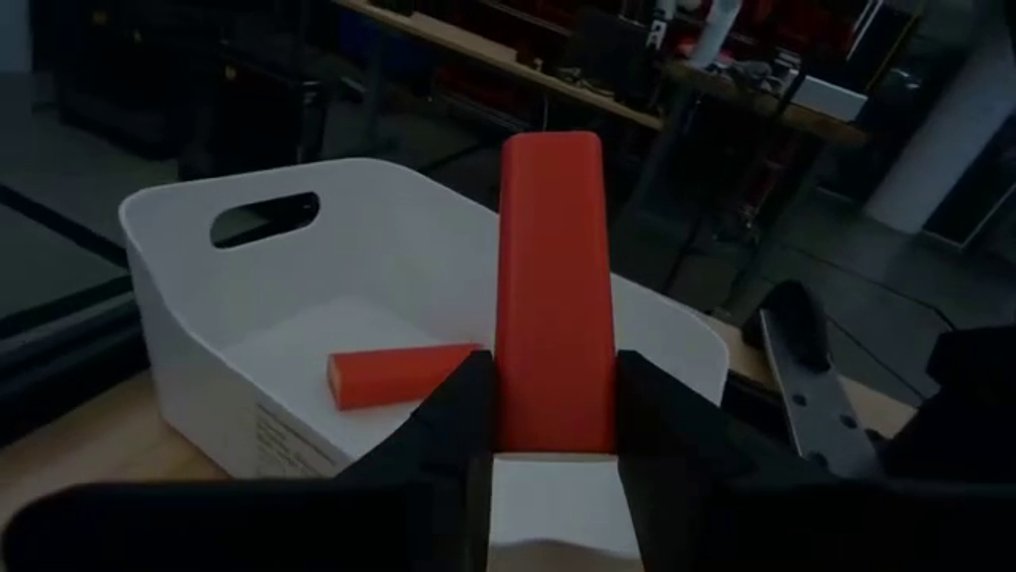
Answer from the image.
Operator: What's the red block at <553, 286>'s width, in inches? Round it. Answer in JSON.
Robot: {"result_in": 1}
